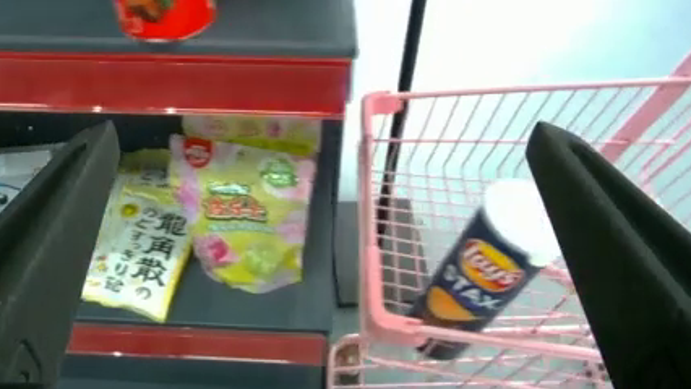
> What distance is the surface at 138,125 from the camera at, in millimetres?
776 millimetres.
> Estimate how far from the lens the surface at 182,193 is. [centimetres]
61.1 centimetres.
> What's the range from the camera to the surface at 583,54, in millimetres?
2087 millimetres.
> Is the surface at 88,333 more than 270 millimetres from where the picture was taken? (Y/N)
Y.
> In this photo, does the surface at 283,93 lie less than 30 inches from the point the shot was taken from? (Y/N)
Y.
